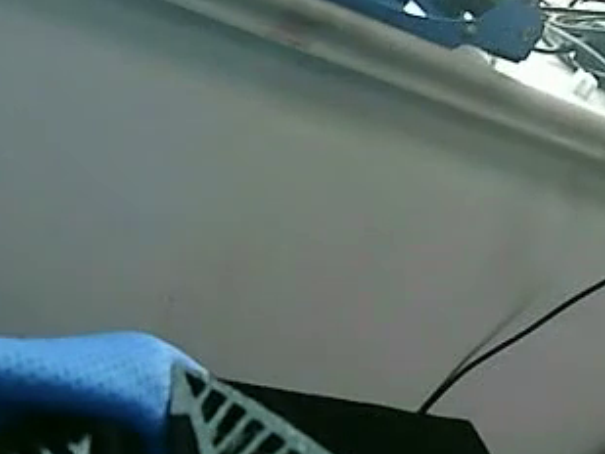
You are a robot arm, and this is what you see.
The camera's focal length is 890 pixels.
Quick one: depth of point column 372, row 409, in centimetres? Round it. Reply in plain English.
Point column 372, row 409 lies at roughly 64 centimetres from the camera.
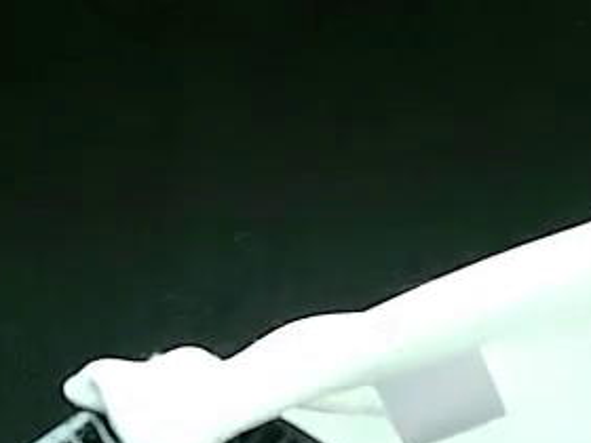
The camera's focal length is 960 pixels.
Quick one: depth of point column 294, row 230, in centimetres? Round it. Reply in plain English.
Point column 294, row 230 lies at roughly 39 centimetres from the camera.
